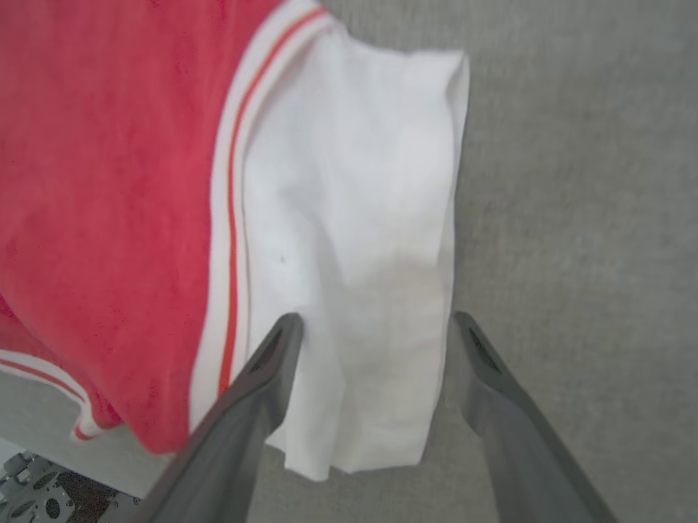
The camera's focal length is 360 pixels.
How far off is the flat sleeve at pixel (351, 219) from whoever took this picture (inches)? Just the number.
5.2

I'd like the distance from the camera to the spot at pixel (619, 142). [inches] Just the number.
4.4

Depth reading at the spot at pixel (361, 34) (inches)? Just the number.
5.2

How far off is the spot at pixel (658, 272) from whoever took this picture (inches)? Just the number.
4.3

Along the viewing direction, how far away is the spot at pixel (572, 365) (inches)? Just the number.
4.7

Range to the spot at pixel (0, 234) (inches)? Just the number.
7.4

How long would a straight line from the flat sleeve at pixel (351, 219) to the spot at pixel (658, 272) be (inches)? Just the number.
4.1

